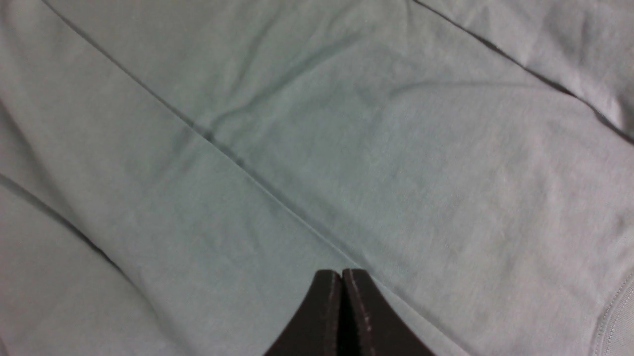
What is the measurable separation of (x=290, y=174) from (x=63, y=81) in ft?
0.485

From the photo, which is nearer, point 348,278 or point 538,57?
point 348,278

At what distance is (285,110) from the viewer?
27.4 centimetres

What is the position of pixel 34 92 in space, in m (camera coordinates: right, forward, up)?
(-0.175, 0.271, 0.056)

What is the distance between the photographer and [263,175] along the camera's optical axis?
0.271 m

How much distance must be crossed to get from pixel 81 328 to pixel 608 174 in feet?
1.068

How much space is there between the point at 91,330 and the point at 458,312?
0.214 meters

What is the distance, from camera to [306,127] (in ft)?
0.897

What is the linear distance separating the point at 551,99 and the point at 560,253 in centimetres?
9.4

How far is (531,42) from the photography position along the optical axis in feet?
0.919

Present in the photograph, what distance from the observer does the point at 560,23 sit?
28.2cm

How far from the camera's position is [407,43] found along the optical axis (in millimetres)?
279

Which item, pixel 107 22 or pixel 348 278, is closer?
pixel 348 278

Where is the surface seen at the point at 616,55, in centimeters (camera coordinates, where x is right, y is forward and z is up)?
(18.1, 28.1, 8.2)

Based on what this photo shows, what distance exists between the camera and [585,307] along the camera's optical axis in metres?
0.268

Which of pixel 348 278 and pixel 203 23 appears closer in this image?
pixel 348 278

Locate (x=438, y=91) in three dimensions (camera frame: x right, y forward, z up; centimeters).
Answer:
(6.9, 27.7, 5.9)

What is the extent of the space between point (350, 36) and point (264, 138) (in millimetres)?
83

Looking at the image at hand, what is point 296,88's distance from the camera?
27.5 centimetres

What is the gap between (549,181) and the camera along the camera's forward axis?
0.274m

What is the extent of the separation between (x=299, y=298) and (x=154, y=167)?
0.382ft
